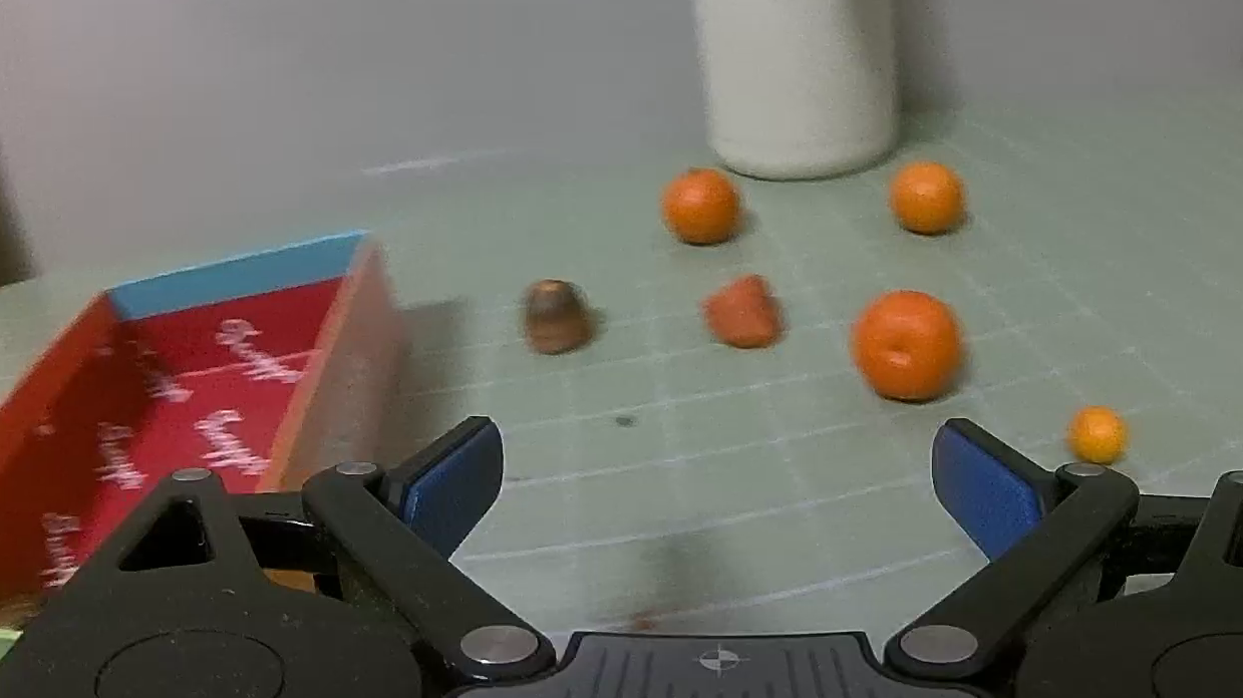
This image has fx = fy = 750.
Prompt: For the quickest grab of the red box at 178,408, should the gripper parked at the right or left edge of the picture be used?
Options: right | left
Response: left

Prompt: A crop window starts centred on the image; to move it farther from the red box at 178,408, should it slide right or left?
Options: left | right
Response: right

